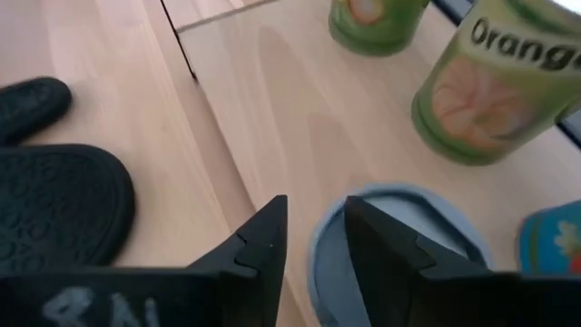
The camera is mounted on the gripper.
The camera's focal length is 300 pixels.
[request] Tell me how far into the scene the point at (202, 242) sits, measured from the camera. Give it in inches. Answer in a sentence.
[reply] Its depth is about 7.9 inches.
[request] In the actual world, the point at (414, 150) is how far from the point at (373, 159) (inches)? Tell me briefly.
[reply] Looks like 1.0 inches.
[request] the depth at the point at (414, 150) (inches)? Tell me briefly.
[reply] Depth: 7.0 inches.
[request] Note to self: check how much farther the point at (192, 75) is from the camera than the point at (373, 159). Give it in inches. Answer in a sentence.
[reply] It's 3.3 inches deeper.
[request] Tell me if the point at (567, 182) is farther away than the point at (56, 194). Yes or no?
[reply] no
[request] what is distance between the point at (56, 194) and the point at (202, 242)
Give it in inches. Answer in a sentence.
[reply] It comes to 4.2 inches.
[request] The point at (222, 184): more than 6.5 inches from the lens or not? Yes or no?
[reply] yes
